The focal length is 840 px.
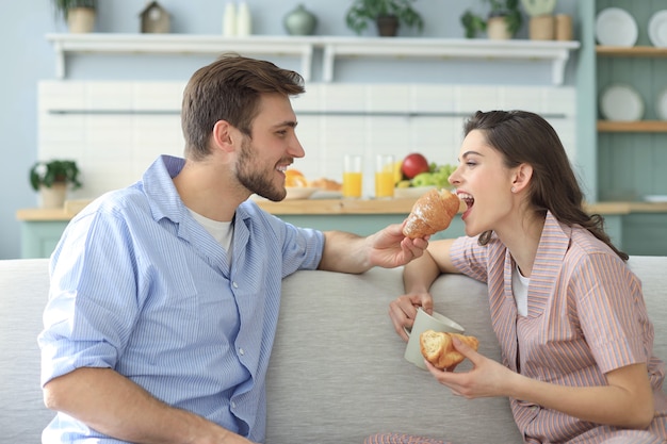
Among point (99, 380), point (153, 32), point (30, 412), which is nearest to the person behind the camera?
point (99, 380)

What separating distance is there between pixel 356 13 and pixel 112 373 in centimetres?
432

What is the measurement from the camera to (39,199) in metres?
5.51

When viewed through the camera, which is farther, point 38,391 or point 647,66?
point 647,66

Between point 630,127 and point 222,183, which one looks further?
point 630,127

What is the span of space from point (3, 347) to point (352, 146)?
3951 mm

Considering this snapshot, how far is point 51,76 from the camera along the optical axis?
218 inches

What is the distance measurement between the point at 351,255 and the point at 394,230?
0.52ft

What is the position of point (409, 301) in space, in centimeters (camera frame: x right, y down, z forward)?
(19, 20, 208)

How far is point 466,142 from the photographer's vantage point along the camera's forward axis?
202 centimetres

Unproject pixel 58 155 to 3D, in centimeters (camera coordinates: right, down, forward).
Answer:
(-182, -44, 553)

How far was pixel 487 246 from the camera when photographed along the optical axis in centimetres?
212

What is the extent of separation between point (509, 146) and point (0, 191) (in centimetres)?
439

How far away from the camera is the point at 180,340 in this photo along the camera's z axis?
1.79 meters

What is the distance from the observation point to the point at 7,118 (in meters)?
5.49

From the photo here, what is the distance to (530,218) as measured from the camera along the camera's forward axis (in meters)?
1.98

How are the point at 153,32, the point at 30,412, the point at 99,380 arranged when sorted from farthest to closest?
the point at 153,32 > the point at 30,412 > the point at 99,380

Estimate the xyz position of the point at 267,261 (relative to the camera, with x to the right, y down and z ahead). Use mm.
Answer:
(-164, 98, 2096)

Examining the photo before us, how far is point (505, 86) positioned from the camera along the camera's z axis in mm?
5848

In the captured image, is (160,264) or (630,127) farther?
(630,127)

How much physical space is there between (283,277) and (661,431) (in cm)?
96

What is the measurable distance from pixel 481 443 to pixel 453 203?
59 cm

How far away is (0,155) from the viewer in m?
5.49
